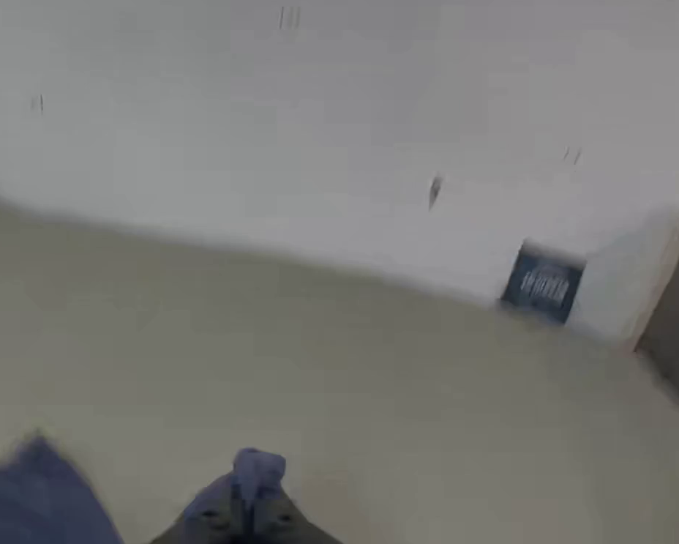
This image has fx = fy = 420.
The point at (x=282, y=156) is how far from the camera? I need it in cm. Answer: Around 83.6 cm
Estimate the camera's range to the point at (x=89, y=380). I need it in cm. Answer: Around 45.0 cm
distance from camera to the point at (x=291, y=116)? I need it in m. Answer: Around 0.801 m
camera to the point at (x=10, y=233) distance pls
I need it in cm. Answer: Around 75.8 cm
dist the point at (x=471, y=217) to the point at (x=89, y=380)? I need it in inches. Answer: Around 30.2 in
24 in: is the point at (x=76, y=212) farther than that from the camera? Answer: Yep
